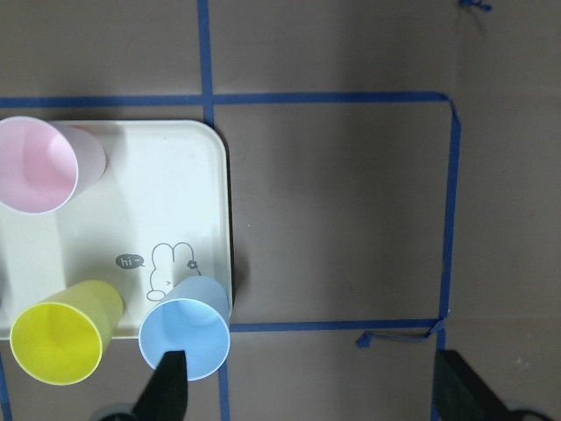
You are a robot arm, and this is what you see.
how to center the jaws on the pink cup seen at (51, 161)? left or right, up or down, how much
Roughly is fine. Move 0.23 meters left and 0.08 meters up to align with the pink cup seen at (51, 161).
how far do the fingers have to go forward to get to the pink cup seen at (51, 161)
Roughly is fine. 0.23 meters.
